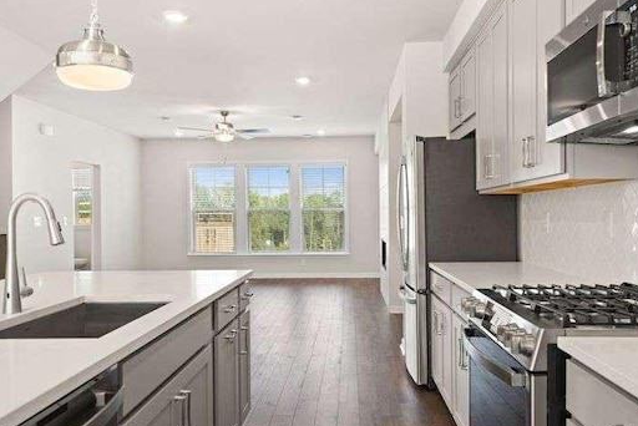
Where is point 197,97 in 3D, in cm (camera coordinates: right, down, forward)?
(-155, -148, 718)

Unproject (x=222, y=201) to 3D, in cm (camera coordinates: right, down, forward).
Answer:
(-187, -23, 1085)

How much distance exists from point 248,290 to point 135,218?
8185 millimetres

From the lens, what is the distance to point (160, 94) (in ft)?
22.8

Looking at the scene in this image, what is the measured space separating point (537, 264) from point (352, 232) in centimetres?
721

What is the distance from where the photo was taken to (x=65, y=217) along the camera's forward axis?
7954mm

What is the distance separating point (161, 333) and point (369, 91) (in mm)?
5497

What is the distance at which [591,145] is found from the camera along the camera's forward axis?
2.22 metres

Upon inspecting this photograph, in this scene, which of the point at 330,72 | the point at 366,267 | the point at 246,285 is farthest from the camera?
the point at 366,267

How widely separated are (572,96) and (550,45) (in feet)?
0.98

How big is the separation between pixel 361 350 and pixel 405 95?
2.29 metres

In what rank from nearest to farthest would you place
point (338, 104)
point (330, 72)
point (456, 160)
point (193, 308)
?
point (193, 308) → point (456, 160) → point (330, 72) → point (338, 104)

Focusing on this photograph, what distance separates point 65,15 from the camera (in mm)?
4237

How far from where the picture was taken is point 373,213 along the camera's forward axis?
10481 mm

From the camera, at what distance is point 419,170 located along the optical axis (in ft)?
12.4

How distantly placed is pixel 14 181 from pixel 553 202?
248 inches

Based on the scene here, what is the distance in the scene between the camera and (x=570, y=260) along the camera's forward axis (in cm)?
291

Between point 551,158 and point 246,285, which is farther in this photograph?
point 246,285

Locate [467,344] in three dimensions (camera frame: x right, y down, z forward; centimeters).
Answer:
(63, 55, 230)

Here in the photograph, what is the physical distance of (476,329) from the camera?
2210 mm

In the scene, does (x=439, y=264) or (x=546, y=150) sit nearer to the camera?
(x=546, y=150)

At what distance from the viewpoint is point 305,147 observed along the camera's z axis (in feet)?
35.1

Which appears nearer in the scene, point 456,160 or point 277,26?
point 456,160
